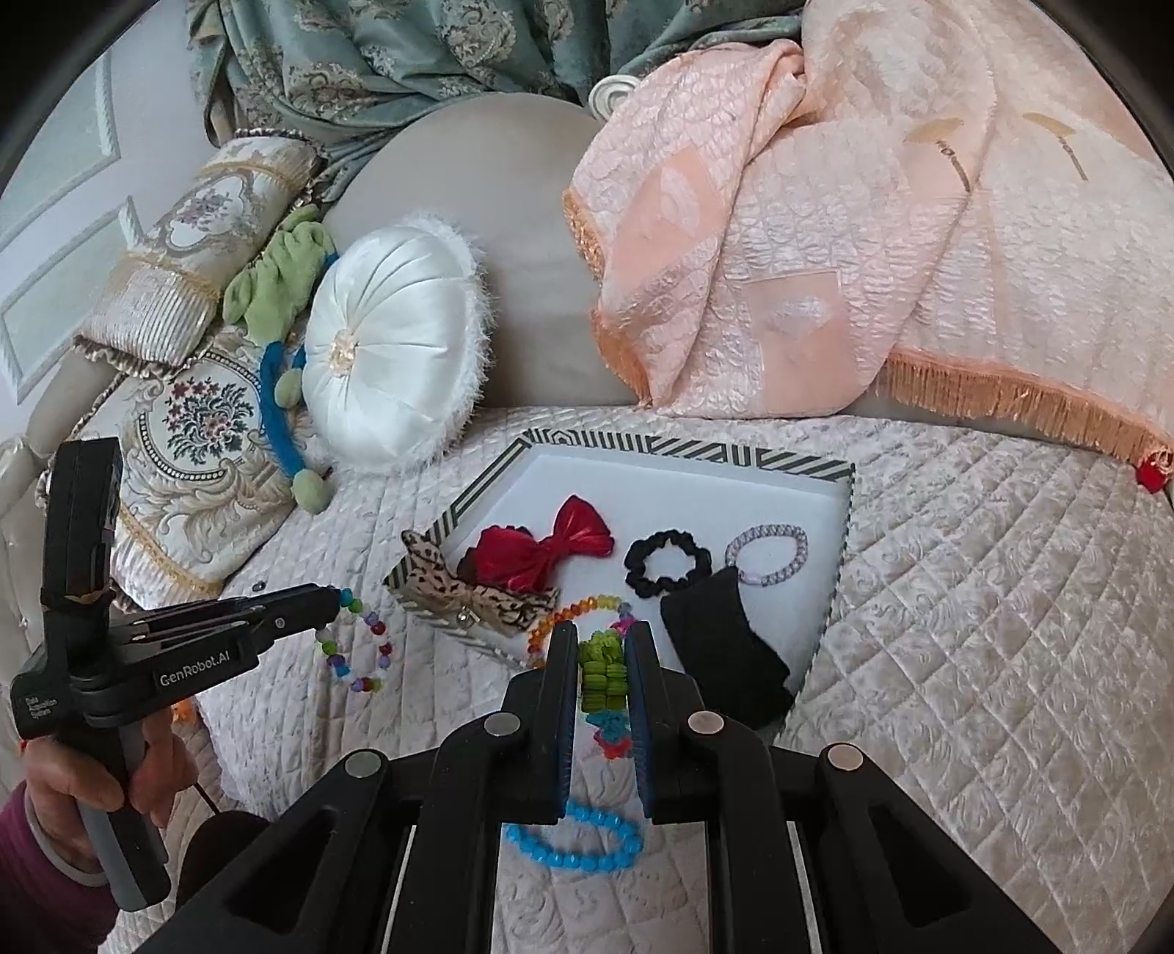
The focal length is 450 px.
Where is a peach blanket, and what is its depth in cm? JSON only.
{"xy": [841, 223], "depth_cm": 28.8}
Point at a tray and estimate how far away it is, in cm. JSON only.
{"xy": [646, 485], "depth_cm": 40.4}
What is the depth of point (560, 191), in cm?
44.1
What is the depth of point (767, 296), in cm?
36.9
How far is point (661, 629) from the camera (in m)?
0.29
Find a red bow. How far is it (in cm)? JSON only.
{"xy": [515, 561], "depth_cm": 34.4}
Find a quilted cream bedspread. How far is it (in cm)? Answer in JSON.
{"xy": [947, 588], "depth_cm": 23.6}
